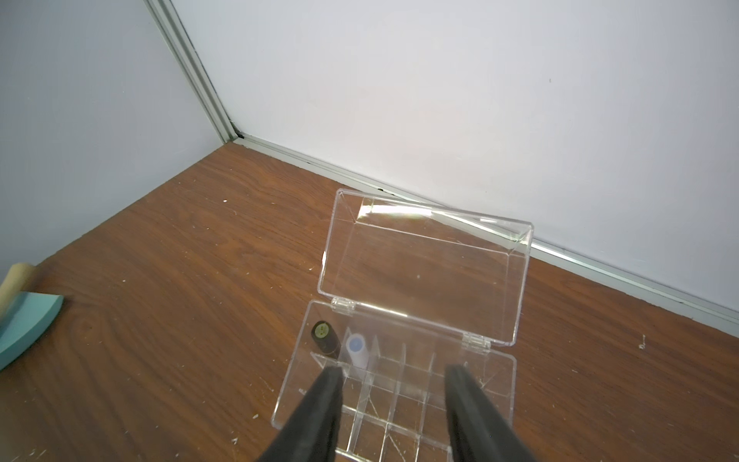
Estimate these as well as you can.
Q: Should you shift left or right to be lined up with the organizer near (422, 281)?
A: right
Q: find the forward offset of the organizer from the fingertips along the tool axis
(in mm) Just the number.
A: 238
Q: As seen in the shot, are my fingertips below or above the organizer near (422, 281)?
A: below
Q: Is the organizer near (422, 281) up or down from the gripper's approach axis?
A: down
